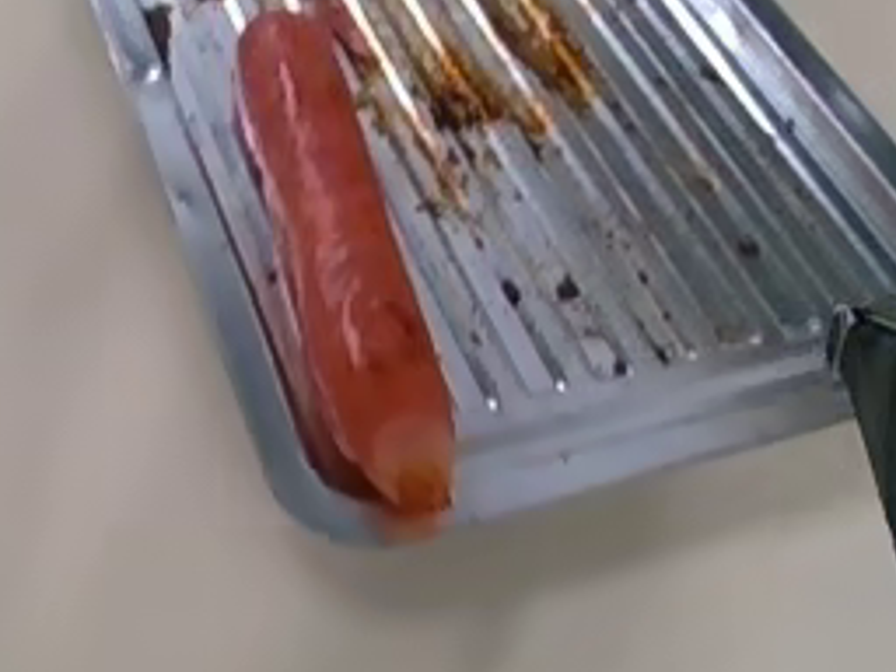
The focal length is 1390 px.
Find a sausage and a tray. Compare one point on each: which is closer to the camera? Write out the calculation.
Sausage: at (365, 341), depth ≈ 20.7 cm
Tray: at (645, 194), depth ≈ 26.0 cm
Comparison: 20.7 < 26.0
Answer: sausage
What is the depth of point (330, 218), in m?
0.225
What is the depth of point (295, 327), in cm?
22.1
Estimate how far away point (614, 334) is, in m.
0.234
